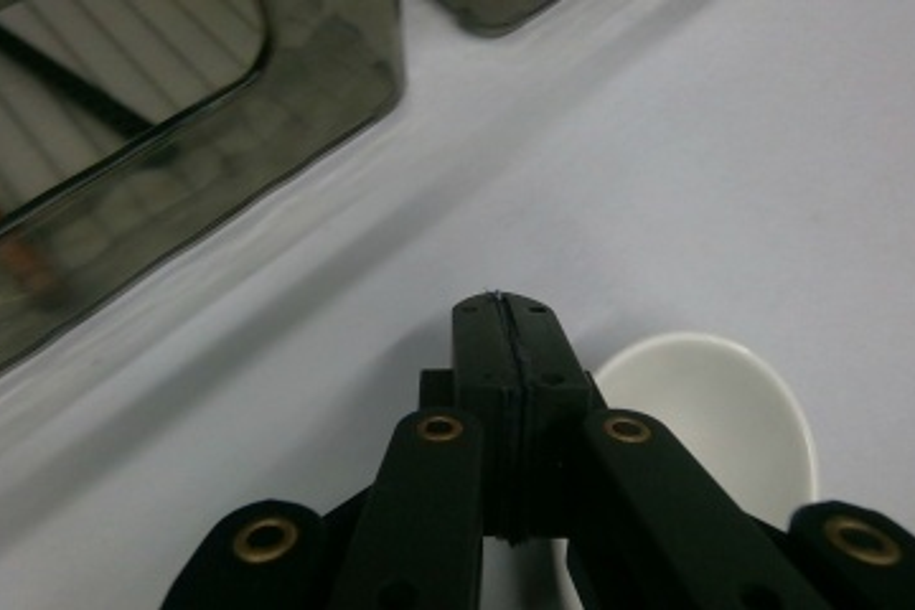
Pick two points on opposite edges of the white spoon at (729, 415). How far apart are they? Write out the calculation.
Physical span ≈ 3.7 cm
Edges: (637, 343), (817, 484)
Apparent span = sqrt((817 - 637)^2 + (484 - 343)^2) = 229 px
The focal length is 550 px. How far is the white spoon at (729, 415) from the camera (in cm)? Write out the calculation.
Depth = focal length * physical span / apparent span = 550 * 3.7 / 229 = 8.9 cm
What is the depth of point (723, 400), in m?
0.096
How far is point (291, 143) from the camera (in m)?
0.123
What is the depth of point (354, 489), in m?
0.104
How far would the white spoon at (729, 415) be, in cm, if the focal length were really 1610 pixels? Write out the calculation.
Depth = focal length * physical span / apparent span = 1610 * 3.7 / 229 = 26.0 cm
